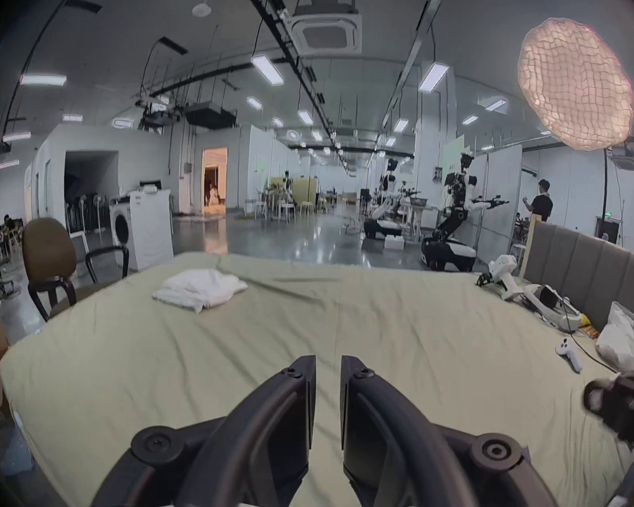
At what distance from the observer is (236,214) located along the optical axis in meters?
6.462

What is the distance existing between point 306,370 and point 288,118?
8313 millimetres

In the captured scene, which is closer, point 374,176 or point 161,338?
point 161,338

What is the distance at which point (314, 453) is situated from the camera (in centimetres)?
22.1

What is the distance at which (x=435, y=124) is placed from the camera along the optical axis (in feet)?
16.057

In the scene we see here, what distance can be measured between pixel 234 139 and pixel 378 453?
307.53 inches

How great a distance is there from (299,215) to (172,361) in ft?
20.275

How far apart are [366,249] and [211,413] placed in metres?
3.287

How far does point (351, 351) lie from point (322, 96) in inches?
313.58

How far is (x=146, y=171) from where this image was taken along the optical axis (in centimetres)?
525.5

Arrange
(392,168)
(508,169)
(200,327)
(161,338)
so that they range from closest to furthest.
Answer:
1. (161,338)
2. (200,327)
3. (508,169)
4. (392,168)

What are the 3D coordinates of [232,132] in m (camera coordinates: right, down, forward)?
(-2.794, -3.954, 6.305)

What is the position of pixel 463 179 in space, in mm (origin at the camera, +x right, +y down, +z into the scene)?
(1722, -907, 2195)

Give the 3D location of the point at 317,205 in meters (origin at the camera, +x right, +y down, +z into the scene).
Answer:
(0.022, -1.488, 6.870)

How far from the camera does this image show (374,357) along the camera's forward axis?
0.429 meters

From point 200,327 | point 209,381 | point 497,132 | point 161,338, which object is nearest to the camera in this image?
point 209,381

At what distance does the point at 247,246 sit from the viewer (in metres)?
3.343

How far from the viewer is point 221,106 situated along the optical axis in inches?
220.36

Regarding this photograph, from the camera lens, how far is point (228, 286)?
0.689m

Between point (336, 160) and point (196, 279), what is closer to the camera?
point (196, 279)

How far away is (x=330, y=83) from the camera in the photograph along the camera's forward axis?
5.665 metres

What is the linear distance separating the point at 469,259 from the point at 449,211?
2.130 ft

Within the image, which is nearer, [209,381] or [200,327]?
[209,381]
